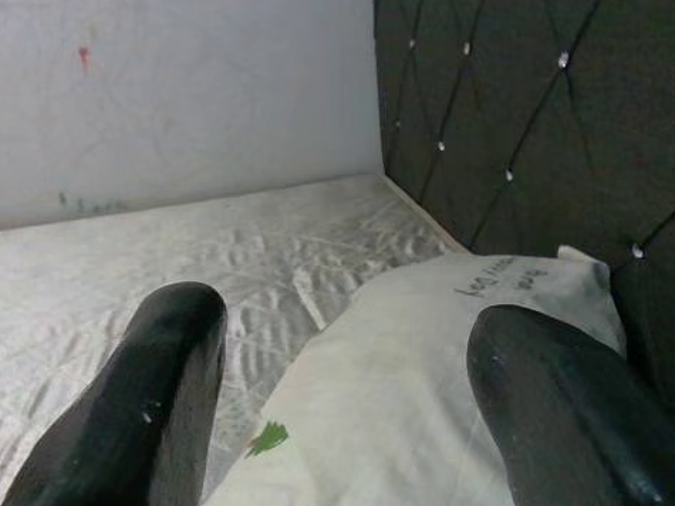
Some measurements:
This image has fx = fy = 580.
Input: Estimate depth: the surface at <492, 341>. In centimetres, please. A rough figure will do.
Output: I'd say 10 cm.
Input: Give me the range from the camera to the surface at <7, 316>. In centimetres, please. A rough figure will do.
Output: The depth is 103 cm.
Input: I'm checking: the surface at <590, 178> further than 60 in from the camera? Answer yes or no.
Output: No
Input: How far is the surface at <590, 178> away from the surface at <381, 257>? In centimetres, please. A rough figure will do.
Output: Around 47 cm, point to point.
